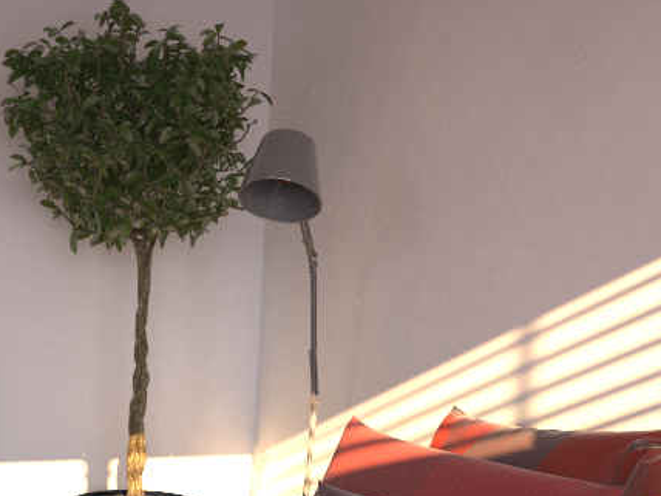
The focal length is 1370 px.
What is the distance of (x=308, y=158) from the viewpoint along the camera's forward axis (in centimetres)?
314

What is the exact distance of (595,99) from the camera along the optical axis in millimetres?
3132

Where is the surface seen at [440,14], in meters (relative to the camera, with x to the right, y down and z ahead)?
(0.29, -0.61, 3.71)

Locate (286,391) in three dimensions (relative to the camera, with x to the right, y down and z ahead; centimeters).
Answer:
(-14, 47, 444)

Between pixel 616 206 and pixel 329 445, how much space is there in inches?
57.2

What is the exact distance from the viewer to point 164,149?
12.6 feet

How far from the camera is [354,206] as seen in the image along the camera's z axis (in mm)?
4088

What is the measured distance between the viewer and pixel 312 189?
10.1ft

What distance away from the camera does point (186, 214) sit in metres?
3.84

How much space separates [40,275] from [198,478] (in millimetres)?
873

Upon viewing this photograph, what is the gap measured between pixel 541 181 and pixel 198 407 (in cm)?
170

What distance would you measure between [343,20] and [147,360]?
124 cm

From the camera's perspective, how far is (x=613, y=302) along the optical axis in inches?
119

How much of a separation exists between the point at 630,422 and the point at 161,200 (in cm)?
157

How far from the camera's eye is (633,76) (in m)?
3.02

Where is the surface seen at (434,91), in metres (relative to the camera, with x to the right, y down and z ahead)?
(0.27, -0.41, 3.72)

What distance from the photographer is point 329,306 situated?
165 inches
